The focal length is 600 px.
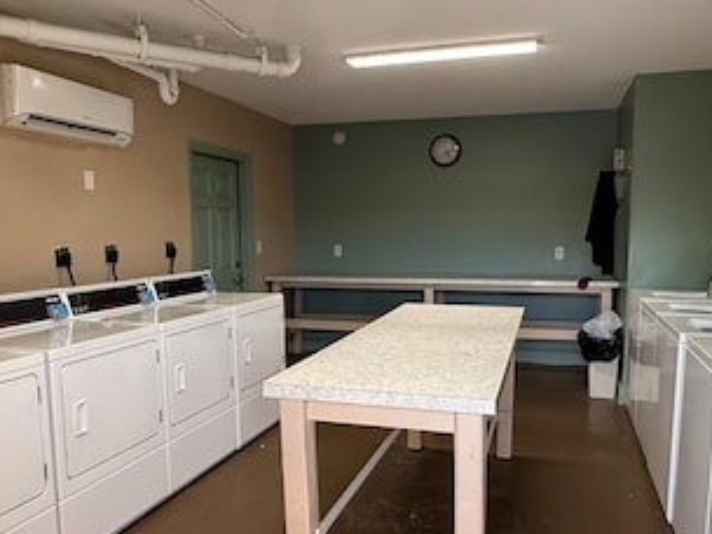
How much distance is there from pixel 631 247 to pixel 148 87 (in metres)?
3.63

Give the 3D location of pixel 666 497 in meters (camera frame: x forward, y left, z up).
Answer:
(2.81, -1.53, -1.14)

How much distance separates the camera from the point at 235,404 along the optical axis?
373 cm

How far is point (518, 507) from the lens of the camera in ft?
9.66

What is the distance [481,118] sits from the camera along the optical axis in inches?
236

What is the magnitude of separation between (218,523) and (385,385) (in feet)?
4.86

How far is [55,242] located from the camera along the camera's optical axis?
3460mm

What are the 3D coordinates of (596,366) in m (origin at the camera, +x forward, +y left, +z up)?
(4.72, -1.96, -0.82)

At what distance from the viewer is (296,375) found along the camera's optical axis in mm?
2054

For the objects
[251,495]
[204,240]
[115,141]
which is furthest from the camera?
[204,240]

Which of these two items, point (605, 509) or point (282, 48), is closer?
point (605, 509)

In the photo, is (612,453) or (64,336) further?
(612,453)

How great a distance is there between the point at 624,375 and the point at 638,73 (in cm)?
229

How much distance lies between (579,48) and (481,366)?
2489 mm

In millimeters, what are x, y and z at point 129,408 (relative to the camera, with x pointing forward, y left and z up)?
(2842, 1046, -673)

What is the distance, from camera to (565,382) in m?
5.23

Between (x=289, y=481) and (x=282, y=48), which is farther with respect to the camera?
(x=282, y=48)

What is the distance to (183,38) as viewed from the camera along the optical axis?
12.2 ft

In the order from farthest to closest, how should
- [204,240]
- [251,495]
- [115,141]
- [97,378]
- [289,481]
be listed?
[204,240] → [115,141] → [251,495] → [97,378] → [289,481]

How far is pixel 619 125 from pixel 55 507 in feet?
17.0

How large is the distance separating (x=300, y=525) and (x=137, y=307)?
6.73 ft

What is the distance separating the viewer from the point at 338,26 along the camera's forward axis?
134 inches

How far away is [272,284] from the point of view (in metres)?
6.03
